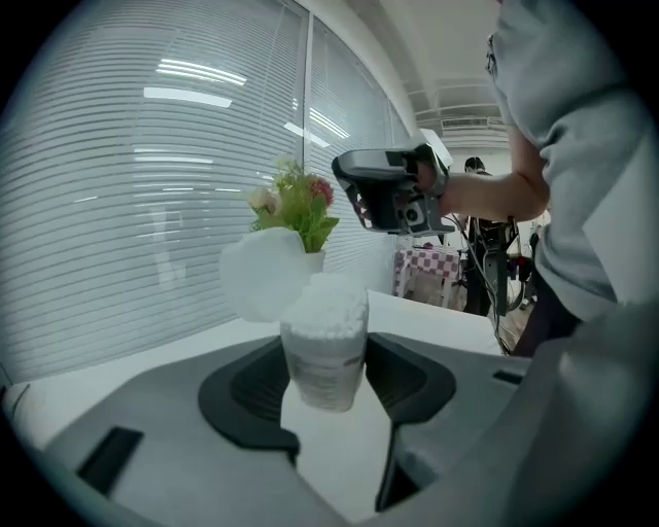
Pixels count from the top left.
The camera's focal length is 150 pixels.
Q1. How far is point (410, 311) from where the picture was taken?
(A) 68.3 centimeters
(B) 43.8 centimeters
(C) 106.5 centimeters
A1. B

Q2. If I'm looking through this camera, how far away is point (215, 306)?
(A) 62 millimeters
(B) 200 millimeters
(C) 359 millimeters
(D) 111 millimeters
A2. C

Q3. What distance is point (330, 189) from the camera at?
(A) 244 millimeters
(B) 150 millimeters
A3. A

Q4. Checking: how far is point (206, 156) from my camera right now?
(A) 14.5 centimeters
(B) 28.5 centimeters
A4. B

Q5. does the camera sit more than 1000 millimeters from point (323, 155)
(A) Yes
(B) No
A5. B

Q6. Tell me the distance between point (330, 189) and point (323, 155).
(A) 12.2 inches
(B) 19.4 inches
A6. B

